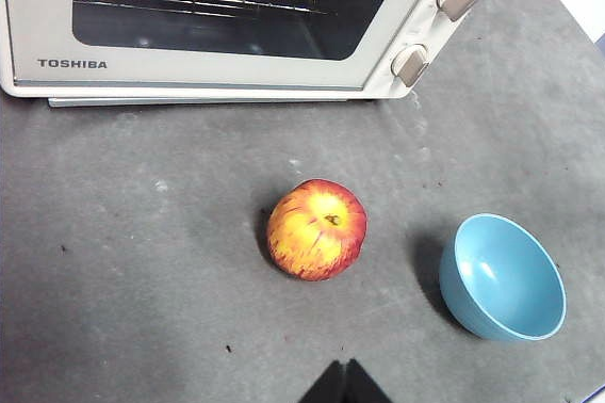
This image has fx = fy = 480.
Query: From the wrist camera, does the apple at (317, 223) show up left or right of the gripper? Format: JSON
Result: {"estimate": "left"}
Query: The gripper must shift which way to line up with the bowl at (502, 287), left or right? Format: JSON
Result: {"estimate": "right"}
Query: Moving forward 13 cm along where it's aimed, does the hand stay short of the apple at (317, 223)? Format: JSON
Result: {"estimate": true}
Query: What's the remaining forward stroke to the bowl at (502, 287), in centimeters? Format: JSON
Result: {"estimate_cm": 33.6}
